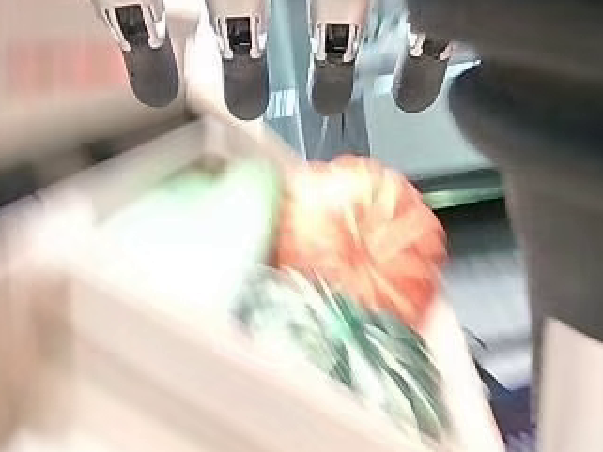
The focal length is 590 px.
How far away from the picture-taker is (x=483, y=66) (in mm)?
68

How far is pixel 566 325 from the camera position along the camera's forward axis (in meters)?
0.071

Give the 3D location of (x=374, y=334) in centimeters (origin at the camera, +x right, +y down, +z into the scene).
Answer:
(6.3, 9.5, 50.8)

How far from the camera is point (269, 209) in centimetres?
63.1

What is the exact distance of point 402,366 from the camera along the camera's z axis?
495 millimetres

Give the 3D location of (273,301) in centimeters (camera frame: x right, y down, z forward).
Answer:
(-2.5, 6.7, 51.7)

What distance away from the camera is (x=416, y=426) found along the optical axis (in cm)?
43.6

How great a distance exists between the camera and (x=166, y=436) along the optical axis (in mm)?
418

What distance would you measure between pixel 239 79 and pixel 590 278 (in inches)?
5.06

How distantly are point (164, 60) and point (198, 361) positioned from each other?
27.4 centimetres

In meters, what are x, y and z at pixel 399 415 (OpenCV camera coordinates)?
(0.073, 0.143, 0.440)

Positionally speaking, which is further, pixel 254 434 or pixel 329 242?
pixel 329 242

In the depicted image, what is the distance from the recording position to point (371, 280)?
0.679 m

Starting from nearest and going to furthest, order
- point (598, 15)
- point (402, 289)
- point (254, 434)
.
point (598, 15) < point (254, 434) < point (402, 289)

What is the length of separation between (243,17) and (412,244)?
0.562 m

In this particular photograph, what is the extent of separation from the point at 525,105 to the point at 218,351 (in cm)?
35.1

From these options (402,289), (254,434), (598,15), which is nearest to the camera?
(598,15)

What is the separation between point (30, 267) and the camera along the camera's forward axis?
1.165 ft

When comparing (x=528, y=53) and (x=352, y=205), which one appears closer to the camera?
(x=528, y=53)

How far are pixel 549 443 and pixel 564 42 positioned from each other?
5.5 centimetres

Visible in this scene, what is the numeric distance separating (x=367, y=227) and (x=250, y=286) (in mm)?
220

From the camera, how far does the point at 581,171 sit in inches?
2.27

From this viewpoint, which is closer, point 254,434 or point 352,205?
point 254,434
